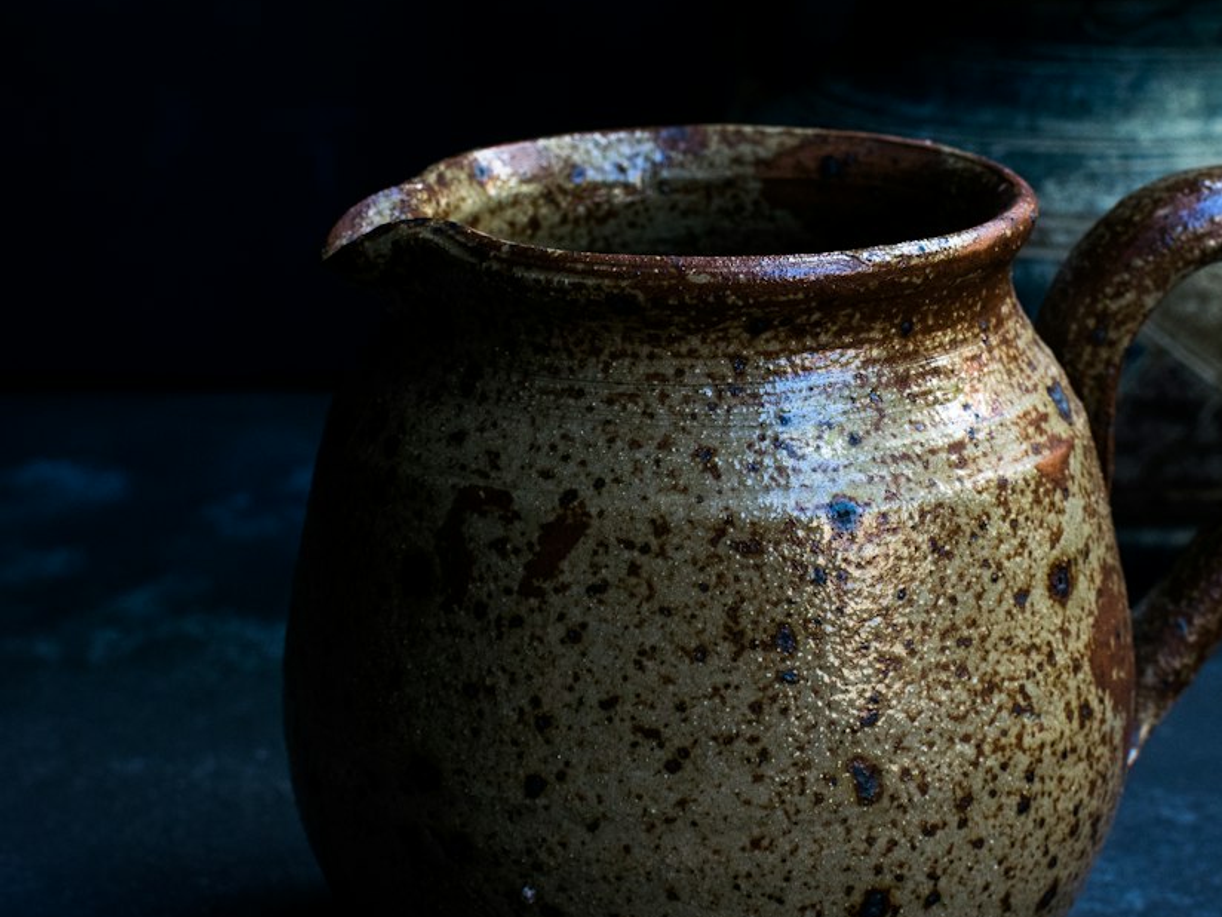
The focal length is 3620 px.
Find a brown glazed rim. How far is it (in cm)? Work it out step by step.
Position in the image: (671, 156)
Edge pixels: (337, 223), (1029, 204)
Apparent span = √((1029 - 337)² + (223 - 204)²) = 692 px
True span ≈ 9.6 cm
Distance = focal length × true span / apparent span = 3620 × 9.6 / 692 = 50.2 cm
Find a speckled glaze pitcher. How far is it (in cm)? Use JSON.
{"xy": [758, 582], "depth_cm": 45.6}
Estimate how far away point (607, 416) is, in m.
0.464
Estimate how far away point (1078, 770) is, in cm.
47.9
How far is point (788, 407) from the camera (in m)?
0.464
